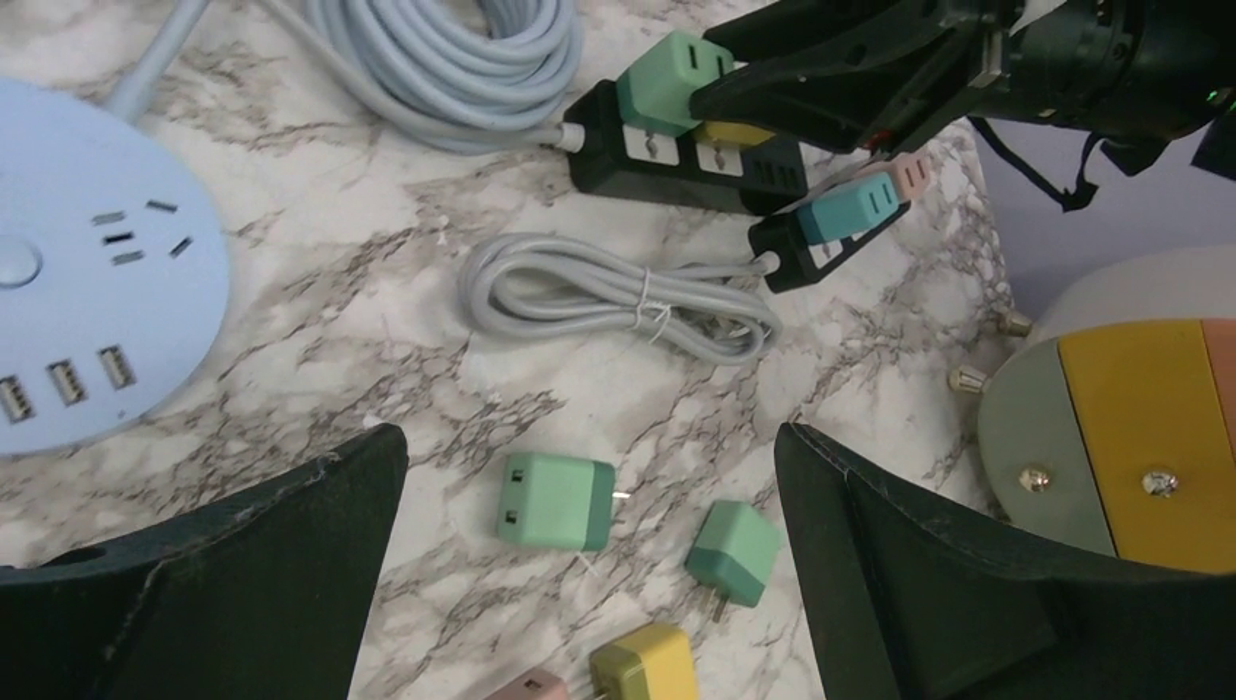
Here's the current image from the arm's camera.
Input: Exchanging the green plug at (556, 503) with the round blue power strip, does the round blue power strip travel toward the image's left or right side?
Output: right
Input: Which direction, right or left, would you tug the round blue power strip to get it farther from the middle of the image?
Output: left
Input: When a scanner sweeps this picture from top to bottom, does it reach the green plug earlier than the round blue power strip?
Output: no
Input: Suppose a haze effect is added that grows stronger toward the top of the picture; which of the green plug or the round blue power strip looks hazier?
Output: the round blue power strip
